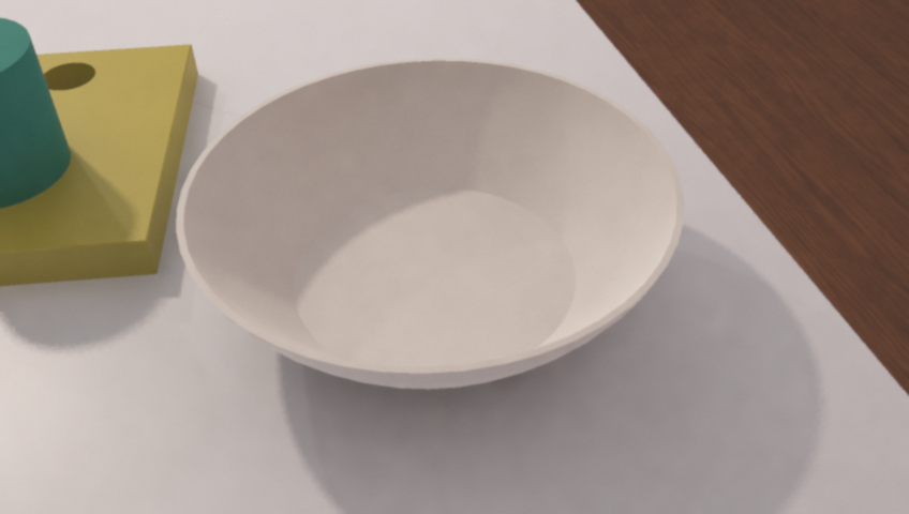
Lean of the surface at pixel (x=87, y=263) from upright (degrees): 0
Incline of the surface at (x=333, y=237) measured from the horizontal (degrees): 0
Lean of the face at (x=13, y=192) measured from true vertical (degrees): 0
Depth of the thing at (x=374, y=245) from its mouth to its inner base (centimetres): 3.5
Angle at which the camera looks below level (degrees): 42
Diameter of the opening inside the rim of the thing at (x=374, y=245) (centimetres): 14.1
